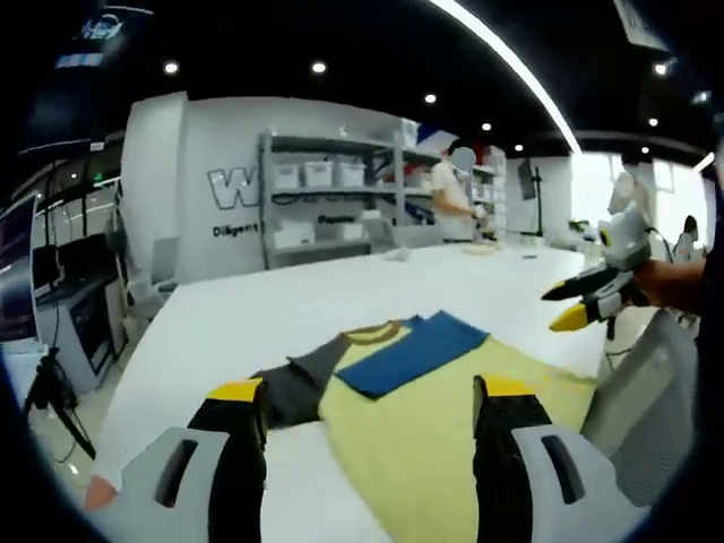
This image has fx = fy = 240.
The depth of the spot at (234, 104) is 6.6 feet.
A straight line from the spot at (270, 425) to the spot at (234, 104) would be 10.2 feet long.
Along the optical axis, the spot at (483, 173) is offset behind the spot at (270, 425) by 11.9 feet.
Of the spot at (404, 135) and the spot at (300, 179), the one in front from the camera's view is the spot at (300, 179).
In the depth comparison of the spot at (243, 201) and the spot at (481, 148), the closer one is the spot at (243, 201).
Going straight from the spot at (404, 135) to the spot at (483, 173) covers 6.7 feet.
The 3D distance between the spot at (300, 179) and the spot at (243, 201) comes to 2.4 feet.
